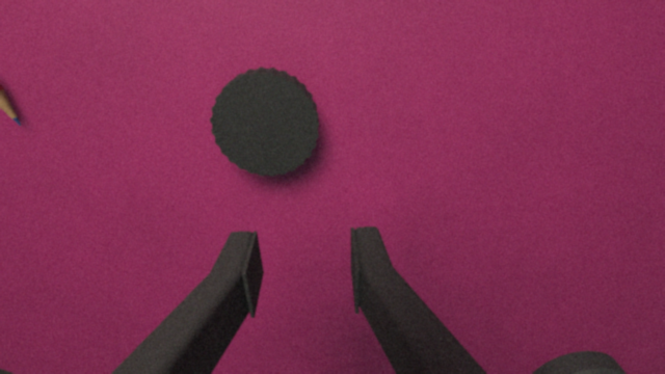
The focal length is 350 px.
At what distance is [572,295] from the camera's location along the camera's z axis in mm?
282

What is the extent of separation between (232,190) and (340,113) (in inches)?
3.35

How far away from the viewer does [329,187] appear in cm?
22.6

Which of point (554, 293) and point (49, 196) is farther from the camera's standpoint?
point (554, 293)

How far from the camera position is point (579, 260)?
0.26 m

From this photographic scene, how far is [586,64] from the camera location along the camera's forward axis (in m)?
0.20

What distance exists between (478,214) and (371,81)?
0.12 meters

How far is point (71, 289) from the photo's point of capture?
256mm

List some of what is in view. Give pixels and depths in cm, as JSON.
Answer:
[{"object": "cap", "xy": [265, 122], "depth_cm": 18.6}]

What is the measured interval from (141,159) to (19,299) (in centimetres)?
16.2

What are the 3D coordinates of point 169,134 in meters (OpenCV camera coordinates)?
(-0.096, -0.031, 0.204)

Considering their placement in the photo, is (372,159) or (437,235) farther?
(437,235)

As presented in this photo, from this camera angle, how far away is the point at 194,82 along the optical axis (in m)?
0.19

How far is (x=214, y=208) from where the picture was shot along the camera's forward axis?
229mm

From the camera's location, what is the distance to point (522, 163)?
0.733 feet

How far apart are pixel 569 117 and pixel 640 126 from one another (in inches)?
1.86

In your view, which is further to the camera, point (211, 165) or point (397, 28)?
point (211, 165)

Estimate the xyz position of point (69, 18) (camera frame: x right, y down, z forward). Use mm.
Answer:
(-132, -85, 174)
